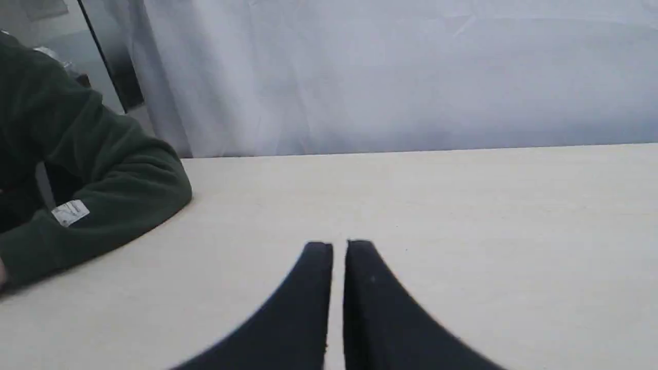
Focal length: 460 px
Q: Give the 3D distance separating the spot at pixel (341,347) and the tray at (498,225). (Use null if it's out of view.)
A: null
